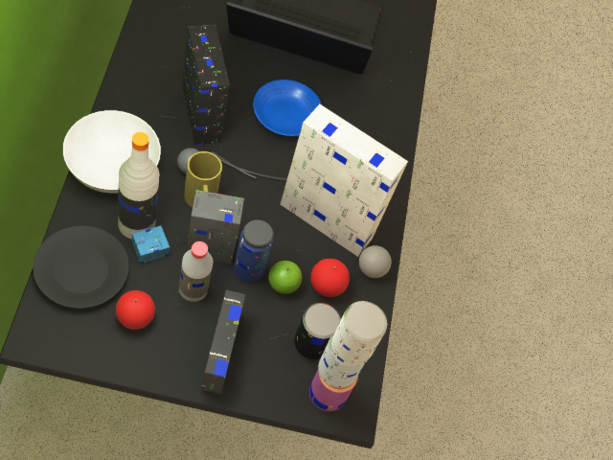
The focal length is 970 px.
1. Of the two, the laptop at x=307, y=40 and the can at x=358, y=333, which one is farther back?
the laptop
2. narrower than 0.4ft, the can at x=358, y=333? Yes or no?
yes
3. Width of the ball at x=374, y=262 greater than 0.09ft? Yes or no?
yes
